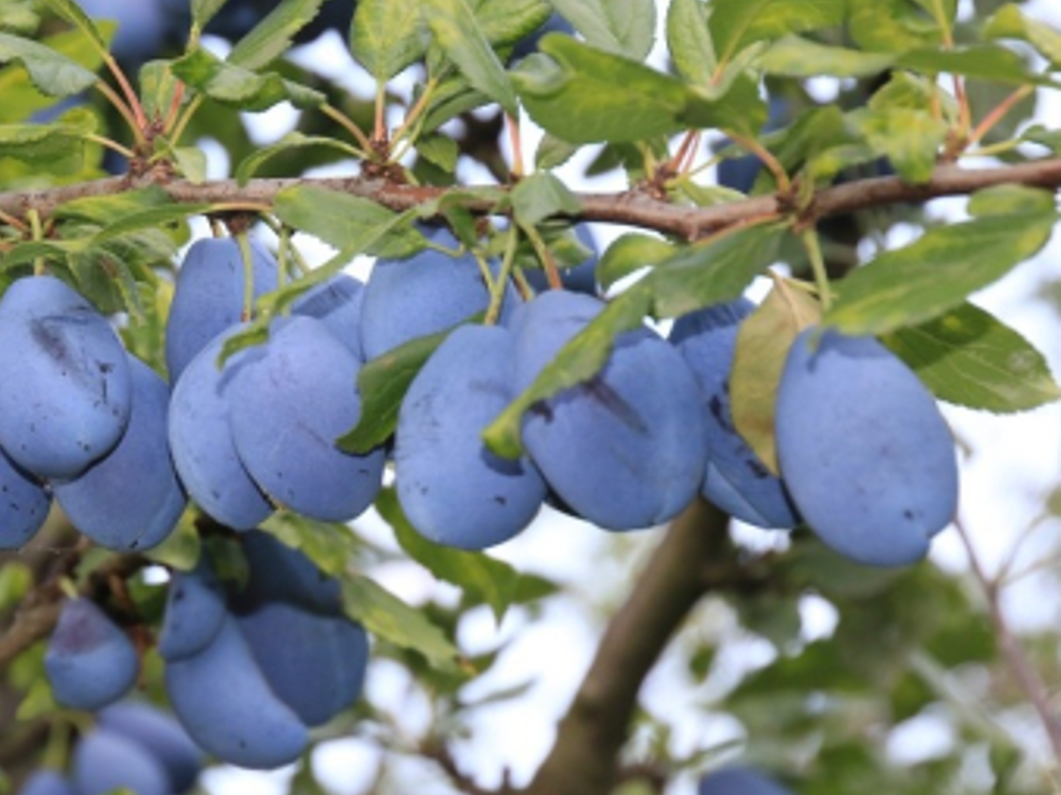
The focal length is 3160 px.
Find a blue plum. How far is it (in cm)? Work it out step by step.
Position in the image: (865, 449)
Edge pixels: (812, 330), (912, 561)
Apparent span = √((912 − 812)² + (561 − 330)²) = 252 px
True span ≈ 4.1 cm
Distance from the camera = focal length × true span / apparent span = 3160 × 4.1 / 252 = 51.4 cm
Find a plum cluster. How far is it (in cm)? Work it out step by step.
Position in the image: (261, 655)
Edge pixels: (239, 765), (280, 543)
Apparent span = √((280 − 239)² + (765 − 543)²) = 226 px
True span ≈ 5.2 cm
Distance from the camera = focal length × true span / apparent span = 3160 × 5.2 / 226 = 72.7 cm
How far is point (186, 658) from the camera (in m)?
0.73
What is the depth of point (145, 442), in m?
0.58
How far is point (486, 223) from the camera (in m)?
0.57
